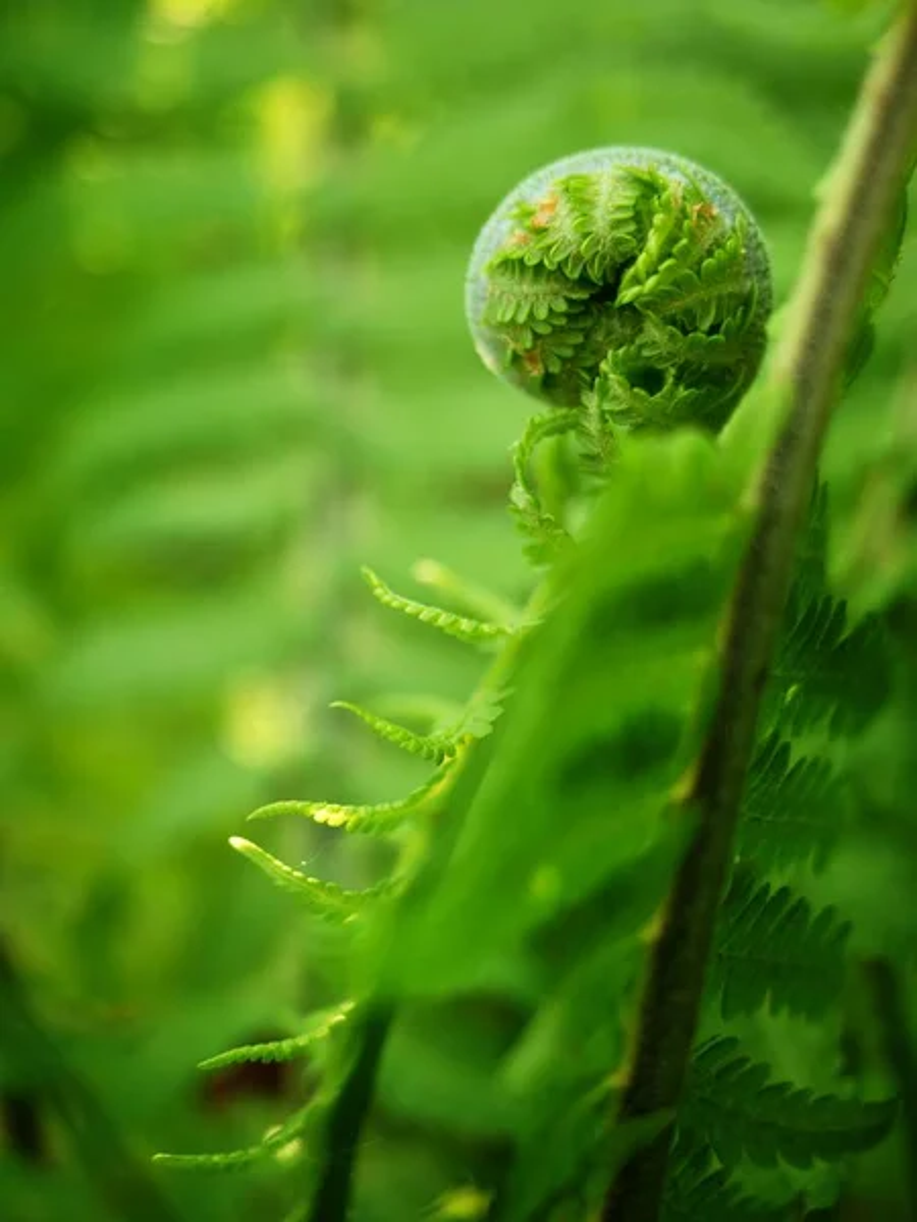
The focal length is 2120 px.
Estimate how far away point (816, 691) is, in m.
0.225
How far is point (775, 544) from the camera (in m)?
0.191
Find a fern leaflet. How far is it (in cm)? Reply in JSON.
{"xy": [773, 1113], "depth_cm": 22.0}
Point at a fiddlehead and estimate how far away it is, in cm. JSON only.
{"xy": [622, 290], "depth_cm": 20.8}
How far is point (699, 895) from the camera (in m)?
0.200
